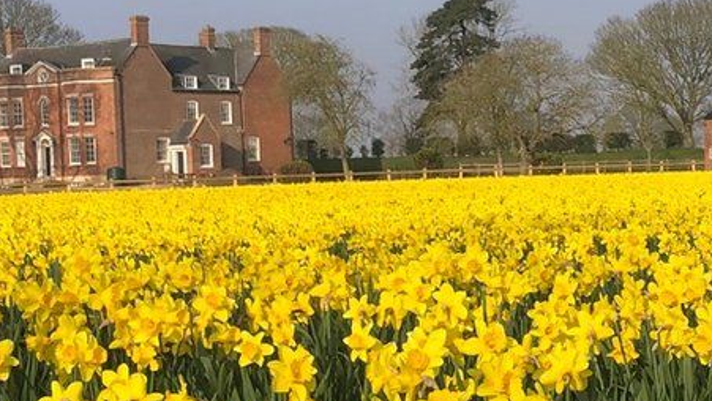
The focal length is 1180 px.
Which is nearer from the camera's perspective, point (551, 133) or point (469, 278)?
point (469, 278)

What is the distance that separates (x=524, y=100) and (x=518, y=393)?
5132 centimetres

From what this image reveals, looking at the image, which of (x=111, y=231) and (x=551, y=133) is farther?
(x=551, y=133)

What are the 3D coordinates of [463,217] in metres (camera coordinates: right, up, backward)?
(1.07, -0.17, -11.68)

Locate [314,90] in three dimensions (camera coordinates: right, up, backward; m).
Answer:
(-1.94, 5.18, -56.41)

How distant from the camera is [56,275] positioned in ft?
24.2

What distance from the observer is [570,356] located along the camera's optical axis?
2780mm

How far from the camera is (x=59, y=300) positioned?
4.01 meters

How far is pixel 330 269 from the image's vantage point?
4.85 meters

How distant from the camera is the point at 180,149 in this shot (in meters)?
63.2

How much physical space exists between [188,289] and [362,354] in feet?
6.94

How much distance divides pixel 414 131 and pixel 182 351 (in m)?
69.3

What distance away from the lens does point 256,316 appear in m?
3.82

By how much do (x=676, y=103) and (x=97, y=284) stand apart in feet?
226

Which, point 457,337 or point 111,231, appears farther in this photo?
point 111,231

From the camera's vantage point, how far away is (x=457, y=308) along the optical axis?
11.5 ft

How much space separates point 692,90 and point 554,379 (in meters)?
70.6

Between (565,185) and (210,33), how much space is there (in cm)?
4928

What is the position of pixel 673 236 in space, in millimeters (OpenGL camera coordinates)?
(2061, -231, -7617)

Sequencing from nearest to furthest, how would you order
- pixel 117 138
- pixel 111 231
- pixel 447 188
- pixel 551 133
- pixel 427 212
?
pixel 111 231 → pixel 427 212 → pixel 447 188 → pixel 551 133 → pixel 117 138

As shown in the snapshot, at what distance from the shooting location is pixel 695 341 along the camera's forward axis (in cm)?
323

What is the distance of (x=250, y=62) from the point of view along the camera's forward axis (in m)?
66.9

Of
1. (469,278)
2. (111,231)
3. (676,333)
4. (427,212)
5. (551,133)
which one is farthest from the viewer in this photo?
(551,133)
